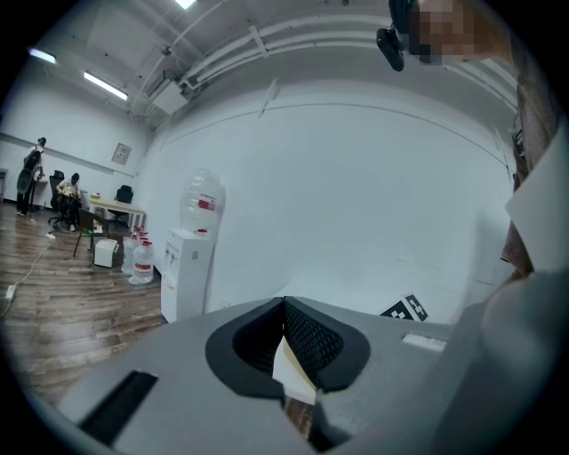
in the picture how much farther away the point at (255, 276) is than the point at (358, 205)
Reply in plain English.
Just about 17.8 centimetres.
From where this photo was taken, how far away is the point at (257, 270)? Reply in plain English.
About 90.4 centimetres from the camera.
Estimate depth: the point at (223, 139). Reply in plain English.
It's 124.2 centimetres away.
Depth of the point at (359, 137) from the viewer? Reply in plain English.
I'd estimate 75.7 centimetres.
